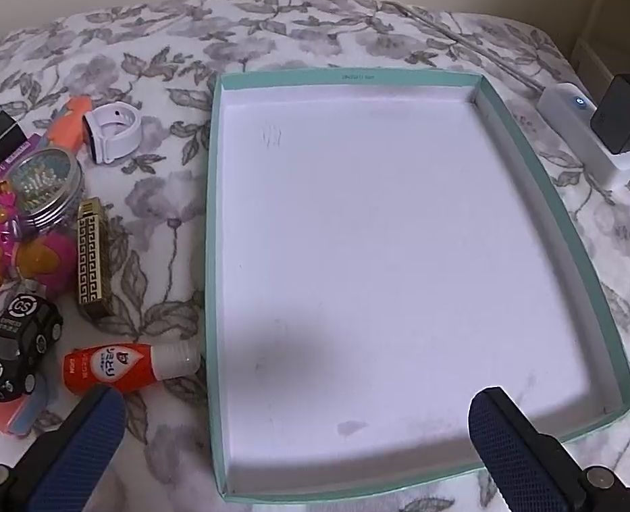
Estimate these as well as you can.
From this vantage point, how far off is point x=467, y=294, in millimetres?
240 mm
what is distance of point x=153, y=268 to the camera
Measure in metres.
0.243 m
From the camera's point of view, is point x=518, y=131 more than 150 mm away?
yes
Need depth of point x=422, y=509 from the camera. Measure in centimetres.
17.4 cm
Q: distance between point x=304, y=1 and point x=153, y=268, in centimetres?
39.2 cm
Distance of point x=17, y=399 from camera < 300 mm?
yes
